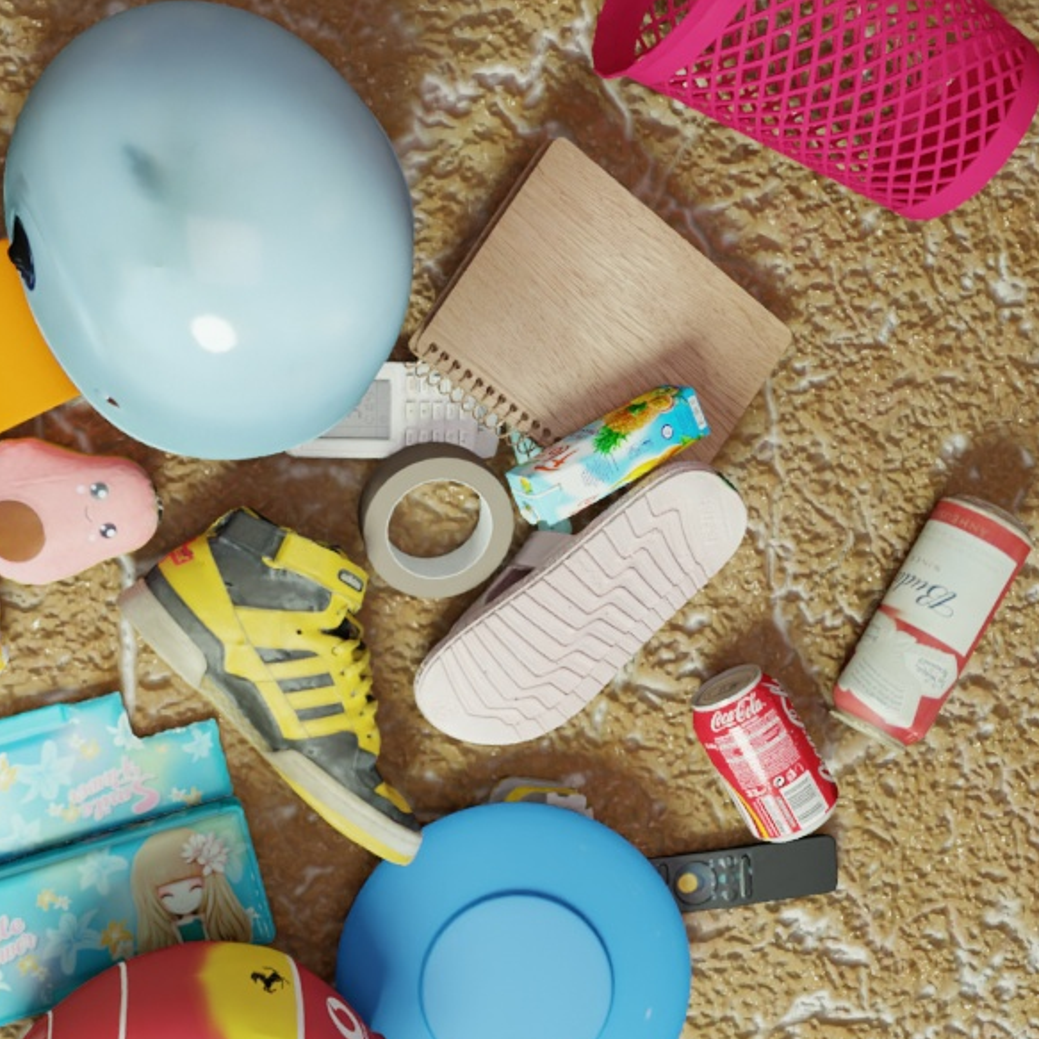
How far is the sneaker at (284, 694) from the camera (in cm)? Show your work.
Edges: (140, 575), (417, 852)
True span across the view ≈ 23.7 cm
Span in the image = √((417 - 140)² + (852 - 575)²) = 392 px
Focal length ≈ 1640 px
Depth = focal length · true span / span in the image = 1640 · 23.7 / 392 = 99.2 cm
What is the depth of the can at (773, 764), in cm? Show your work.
Edges: (720, 672), (808, 836)
True span across the view ≈ 12.1 cm
Span in the image = √((808 - 720)² + (836 - 672)²) = 186 px
Depth = focal length · true span / span in the image = 1640 · 12.1 / 186 = 106.7 cm
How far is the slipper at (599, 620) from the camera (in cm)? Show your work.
Edges: (446, 736), (723, 478)
True span across the view ≈ 23.8 cm
Span in the image = √((723 - 446)² + (736 - 478)²) = 379 px
Depth = focal length · true span / span in the image = 1640 · 23.8 / 379 = 103.0 cm
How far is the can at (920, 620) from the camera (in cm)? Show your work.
Edges: (994, 506), (866, 733)
True span across the view ≈ 17.2 cm
Span in the image = √((994 - 866)² + (733 - 506)²) = 261 px
Depth = focal length · true span / span in the image = 1640 · 17.2 / 261 = 108.1 cm
